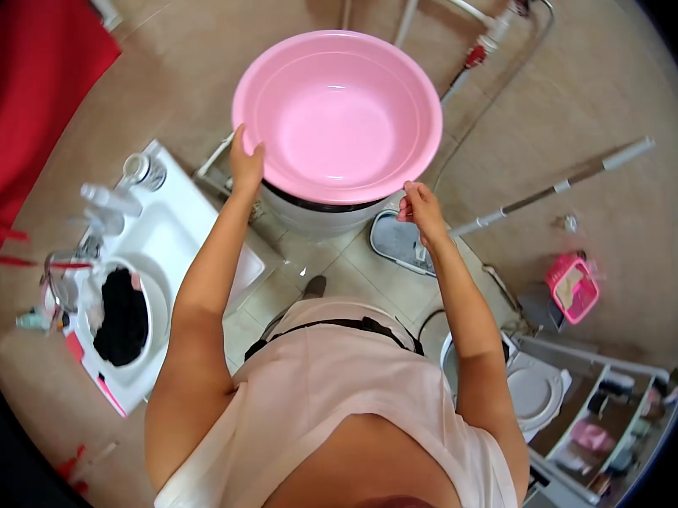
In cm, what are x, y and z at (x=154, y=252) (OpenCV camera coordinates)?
(-58.7, 0.3, 68.4)

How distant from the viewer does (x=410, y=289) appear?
141.6cm

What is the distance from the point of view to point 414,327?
1.47m

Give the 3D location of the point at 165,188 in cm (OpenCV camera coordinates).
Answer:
(-47.6, -17.7, 58.6)

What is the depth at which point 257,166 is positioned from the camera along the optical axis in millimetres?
440

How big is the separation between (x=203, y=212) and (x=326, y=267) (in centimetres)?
86.8

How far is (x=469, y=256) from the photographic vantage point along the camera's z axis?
1.56m

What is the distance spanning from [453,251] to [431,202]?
0.329 ft

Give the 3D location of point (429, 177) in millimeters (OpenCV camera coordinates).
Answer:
(474, -390, 1253)

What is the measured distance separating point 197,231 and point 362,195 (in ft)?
1.48

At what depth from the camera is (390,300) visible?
1.45 metres

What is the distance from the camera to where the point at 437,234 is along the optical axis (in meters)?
0.43

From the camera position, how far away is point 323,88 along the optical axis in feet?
1.80

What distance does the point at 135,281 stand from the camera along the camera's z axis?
1.748 ft

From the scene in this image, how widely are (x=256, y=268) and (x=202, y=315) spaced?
0.936 feet

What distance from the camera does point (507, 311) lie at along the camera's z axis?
4.974 ft
